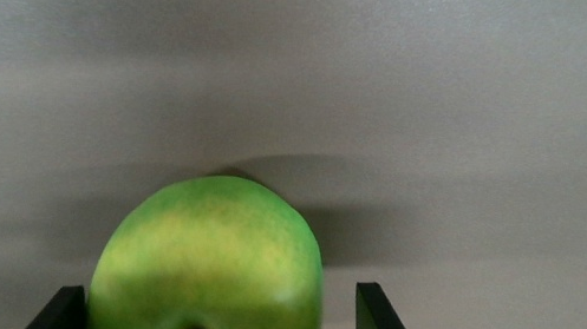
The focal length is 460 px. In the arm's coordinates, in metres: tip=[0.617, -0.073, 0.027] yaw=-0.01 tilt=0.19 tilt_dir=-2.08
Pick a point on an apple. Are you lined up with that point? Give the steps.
Apple: pixel (206, 304)
Spot straight below the gripper: (221, 292)
Gap right in the image ≈ 0.001 m
Gap up in the image ≈ 0.019 m, ignoring height (the point only appears below the landing spot because of the viewpoint)
Image right, in the arm's axes = (cos(yaw), sin(yaw)) = (cos(-0.01), sin(-0.01)) = (1.000, -0.010)
Image up, in the arm's axes = (-sin(yaw), cos(yaw)) = (0.010, 1.000)
Move = gap right × image right + gap up × image up = 0.001 × (1.000, -0.010) + 0.019 × (0.010, 1.000) = (0.001, 0.019) m
Goal = tip + move = (0.617, -0.073) + (0.001, 0.019) = (0.618, -0.054) m
Length of the move = √(0.001² + 0.019²) = 0.019 m
Lined up (within 0.02 m)? 0.019 < 0.02, so yes
